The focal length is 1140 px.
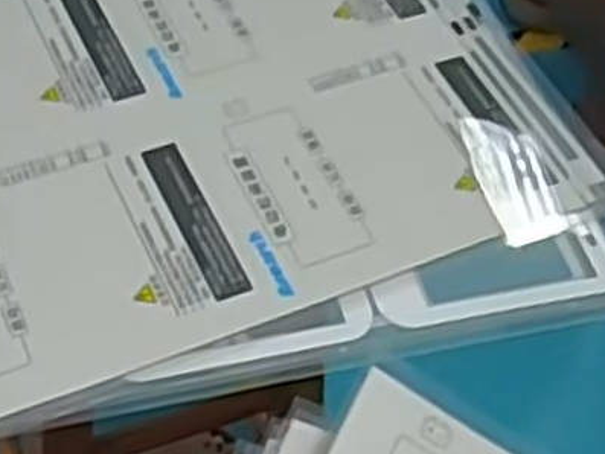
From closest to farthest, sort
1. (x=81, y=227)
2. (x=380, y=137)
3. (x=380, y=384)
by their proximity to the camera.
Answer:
(x=380, y=384) → (x=81, y=227) → (x=380, y=137)

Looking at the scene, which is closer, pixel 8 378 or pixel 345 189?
pixel 8 378

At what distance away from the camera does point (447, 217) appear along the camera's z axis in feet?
2.017

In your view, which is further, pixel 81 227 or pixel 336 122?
pixel 336 122

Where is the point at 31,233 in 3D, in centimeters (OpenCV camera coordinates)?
(-13.8, 0.4, 57.1)

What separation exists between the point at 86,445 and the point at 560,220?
341 millimetres

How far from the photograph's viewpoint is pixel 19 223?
573mm

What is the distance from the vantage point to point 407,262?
1.956ft

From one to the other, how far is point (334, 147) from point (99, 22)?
160 mm

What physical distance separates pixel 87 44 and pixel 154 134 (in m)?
0.076

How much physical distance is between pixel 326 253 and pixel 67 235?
5.23 inches

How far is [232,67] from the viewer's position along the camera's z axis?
655mm

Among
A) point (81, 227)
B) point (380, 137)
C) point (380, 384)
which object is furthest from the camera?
point (380, 137)

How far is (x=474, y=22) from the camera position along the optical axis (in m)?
0.708

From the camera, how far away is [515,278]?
0.606 metres

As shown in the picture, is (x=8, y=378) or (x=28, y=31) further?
(x=28, y=31)

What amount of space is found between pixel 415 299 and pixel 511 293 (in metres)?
0.051

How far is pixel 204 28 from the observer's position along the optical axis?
26.43 inches

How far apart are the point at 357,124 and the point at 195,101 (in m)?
0.091

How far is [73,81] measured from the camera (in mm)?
629

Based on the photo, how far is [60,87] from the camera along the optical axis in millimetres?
625

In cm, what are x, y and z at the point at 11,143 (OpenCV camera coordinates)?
(-15.7, -4.5, 60.0)

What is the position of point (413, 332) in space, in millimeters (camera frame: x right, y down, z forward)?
(54, 52, 577)
